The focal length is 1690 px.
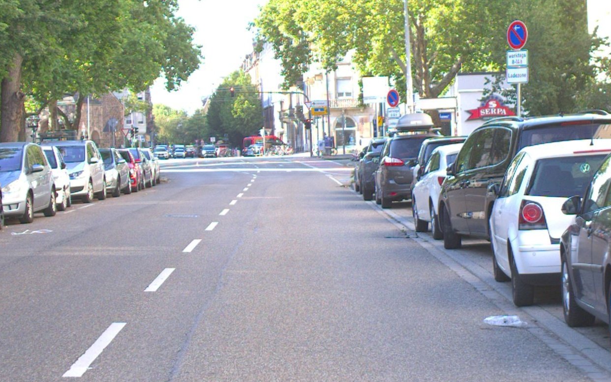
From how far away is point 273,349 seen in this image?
39.7 ft

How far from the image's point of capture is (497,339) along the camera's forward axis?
41.5 ft

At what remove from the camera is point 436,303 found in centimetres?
1550

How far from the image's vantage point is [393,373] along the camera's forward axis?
35.6ft

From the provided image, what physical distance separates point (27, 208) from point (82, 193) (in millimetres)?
8563

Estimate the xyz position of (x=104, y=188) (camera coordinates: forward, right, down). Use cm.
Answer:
(4437, -529, -6)

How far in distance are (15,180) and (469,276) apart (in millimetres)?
16274

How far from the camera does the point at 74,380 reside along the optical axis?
34.2 feet

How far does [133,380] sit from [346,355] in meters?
1.87

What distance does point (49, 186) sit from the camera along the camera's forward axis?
33.7m

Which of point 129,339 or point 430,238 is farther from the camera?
point 430,238

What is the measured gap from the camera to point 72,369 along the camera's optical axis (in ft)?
35.5

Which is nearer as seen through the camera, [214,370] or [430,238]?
[214,370]

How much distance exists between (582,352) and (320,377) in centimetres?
217

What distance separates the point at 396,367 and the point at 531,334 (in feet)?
7.30

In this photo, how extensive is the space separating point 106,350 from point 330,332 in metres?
2.02

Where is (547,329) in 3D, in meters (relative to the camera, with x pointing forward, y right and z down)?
(13.37, 1.91, 1.09)

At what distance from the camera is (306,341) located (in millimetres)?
12583

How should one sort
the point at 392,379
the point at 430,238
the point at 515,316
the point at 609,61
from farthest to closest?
the point at 609,61, the point at 430,238, the point at 515,316, the point at 392,379

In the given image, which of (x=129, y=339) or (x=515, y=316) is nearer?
(x=129, y=339)

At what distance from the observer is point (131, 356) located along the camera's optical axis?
38.0 ft

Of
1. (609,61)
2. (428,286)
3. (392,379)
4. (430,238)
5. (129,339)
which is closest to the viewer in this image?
(392,379)

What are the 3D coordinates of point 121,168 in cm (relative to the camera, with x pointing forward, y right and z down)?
(4930, -540, -65)
